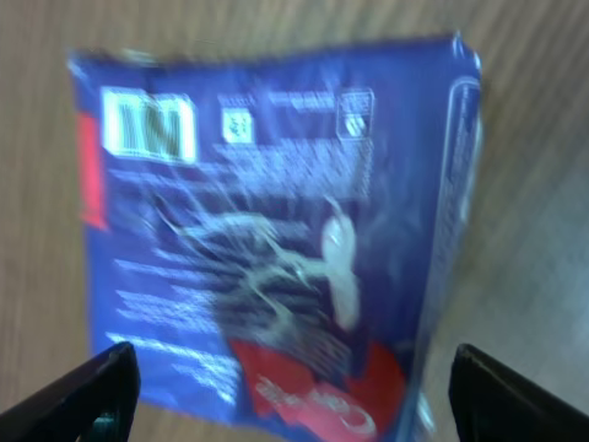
### How far must the end effector travel sideways and vertically to aim directly at the purple pack @ x=277, y=167, in centimetres? A rough figure will do.
Left: 0 centimeters and up: 4 centimeters

### Is the purple pack @ x=277, y=167 beyond where the jaws end up after a 8 centimeters advance along their pointing direction?
No

